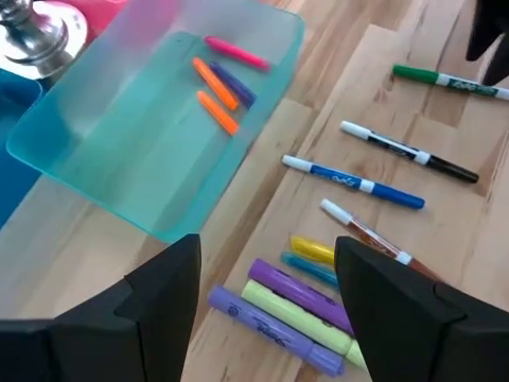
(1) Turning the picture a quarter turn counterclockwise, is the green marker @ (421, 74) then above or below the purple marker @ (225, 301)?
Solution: above
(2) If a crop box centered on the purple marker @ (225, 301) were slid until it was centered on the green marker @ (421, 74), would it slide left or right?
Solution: right
